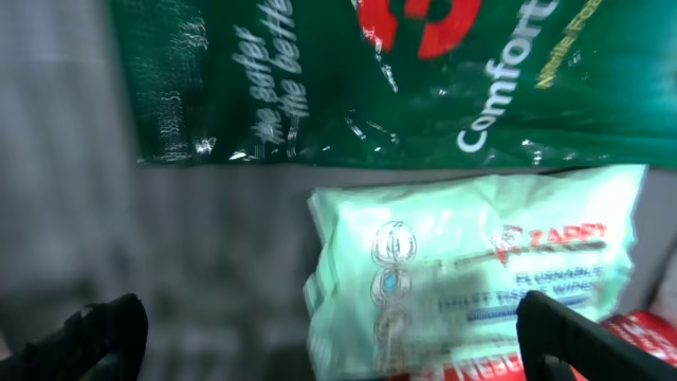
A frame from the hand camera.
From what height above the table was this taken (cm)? The camera is at 11.3 cm.
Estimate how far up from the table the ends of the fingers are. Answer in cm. The tips are 3.8 cm up.
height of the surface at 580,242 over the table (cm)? Its height is 2.2 cm.
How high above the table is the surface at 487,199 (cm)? It's 1.5 cm up.
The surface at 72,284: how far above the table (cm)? It's 0.0 cm up.
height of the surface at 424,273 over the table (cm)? Its height is 2.0 cm.
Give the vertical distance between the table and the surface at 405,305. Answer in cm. Its height is 2.2 cm.
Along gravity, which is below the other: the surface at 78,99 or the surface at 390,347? The surface at 78,99 is lower.
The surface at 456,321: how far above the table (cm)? It's 2.6 cm up.
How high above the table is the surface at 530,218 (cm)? It's 1.9 cm up.
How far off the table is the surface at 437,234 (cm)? It's 1.8 cm up.
